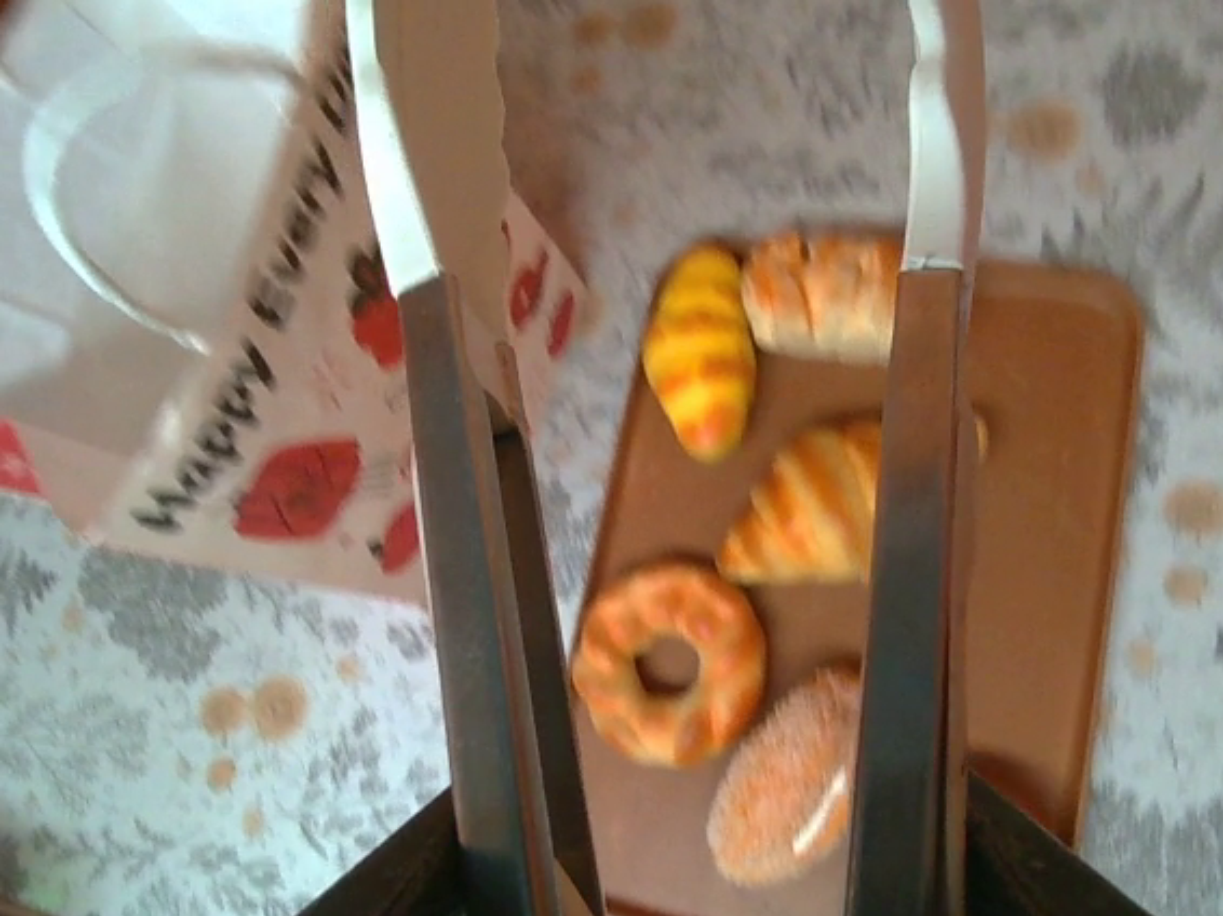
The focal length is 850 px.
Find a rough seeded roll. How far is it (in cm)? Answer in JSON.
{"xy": [781, 811], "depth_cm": 38.4}
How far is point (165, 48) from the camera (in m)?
0.333
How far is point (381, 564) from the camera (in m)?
0.390
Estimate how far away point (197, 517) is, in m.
0.274
